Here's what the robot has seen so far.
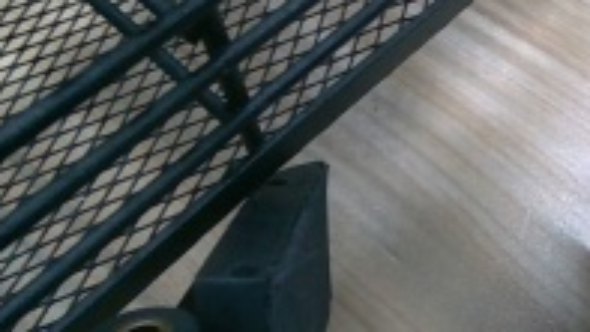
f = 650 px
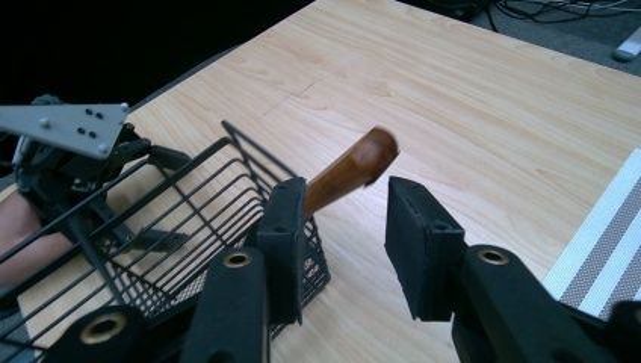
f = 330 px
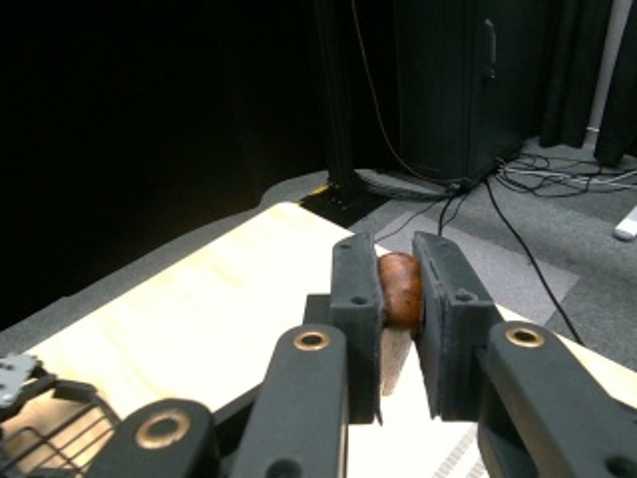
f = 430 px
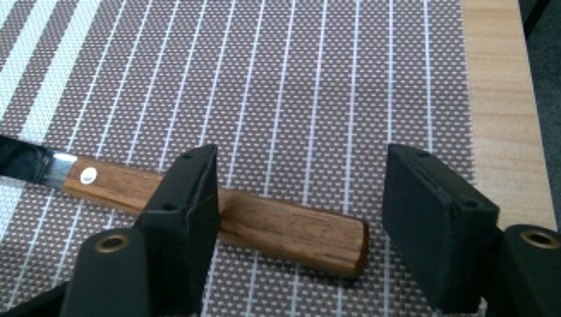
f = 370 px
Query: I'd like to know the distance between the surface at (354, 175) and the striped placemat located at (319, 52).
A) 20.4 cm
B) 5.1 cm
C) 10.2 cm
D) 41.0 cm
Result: B
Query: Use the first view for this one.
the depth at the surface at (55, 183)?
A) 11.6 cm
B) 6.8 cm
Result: B
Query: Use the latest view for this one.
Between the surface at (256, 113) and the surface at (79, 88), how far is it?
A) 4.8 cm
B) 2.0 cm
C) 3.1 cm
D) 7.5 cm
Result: D
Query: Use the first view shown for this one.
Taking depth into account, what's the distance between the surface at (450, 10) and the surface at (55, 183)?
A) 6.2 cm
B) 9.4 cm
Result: A
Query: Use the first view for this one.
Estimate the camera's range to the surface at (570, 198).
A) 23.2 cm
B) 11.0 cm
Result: B
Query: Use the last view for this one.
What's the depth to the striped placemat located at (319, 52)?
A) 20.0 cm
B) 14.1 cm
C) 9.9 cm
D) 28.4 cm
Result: B
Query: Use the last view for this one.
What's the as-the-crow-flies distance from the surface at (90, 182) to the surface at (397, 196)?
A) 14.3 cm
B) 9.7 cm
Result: B
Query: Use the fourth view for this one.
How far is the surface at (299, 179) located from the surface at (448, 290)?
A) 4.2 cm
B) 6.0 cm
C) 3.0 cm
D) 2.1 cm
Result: B
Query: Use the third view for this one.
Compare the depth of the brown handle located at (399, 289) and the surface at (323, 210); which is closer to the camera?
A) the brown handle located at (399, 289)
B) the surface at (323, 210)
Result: A
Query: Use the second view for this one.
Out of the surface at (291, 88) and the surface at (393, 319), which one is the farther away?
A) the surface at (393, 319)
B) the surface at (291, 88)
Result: B
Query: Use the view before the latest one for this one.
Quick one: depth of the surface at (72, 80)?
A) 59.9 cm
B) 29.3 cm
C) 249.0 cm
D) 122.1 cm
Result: D
